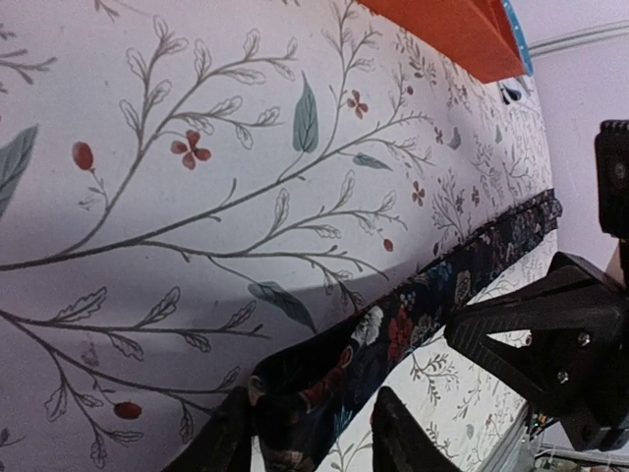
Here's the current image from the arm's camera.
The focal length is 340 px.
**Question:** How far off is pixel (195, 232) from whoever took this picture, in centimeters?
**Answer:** Roughly 9.6 centimeters from the viewpoint.

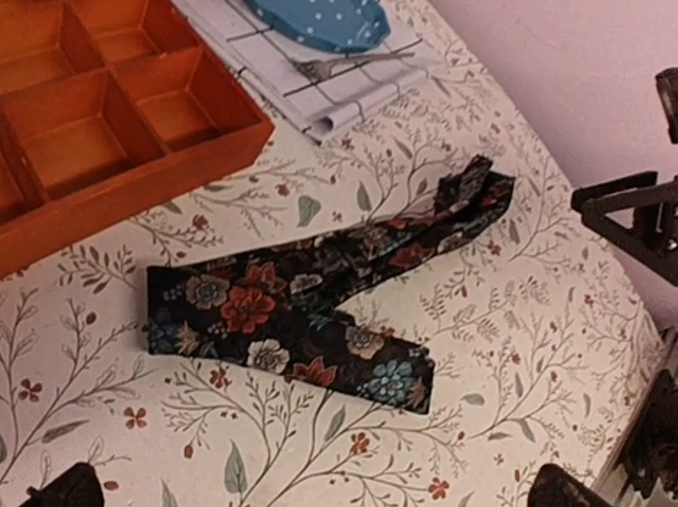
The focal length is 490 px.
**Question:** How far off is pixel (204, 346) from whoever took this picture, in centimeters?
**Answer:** Roughly 27.2 centimeters from the viewpoint.

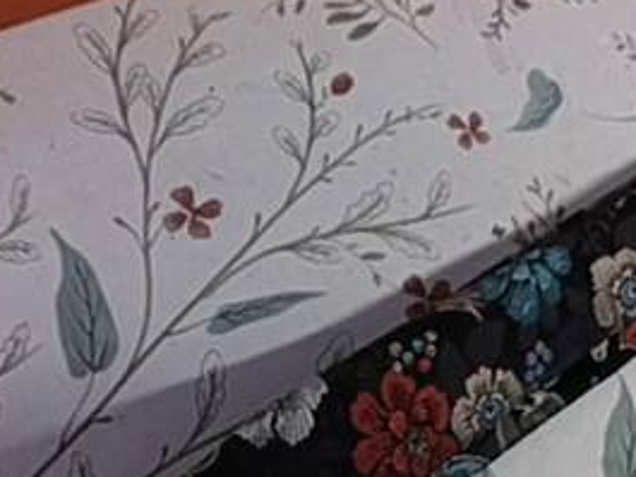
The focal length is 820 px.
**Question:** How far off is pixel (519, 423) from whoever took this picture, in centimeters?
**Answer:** Roughly 18.7 centimeters from the viewpoint.

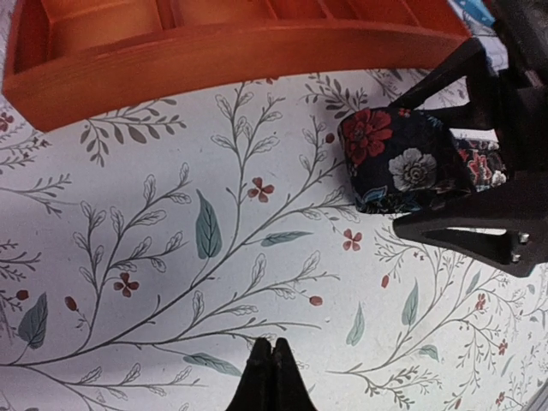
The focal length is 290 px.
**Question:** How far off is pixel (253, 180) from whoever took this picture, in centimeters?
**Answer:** Roughly 16.0 centimeters from the viewpoint.

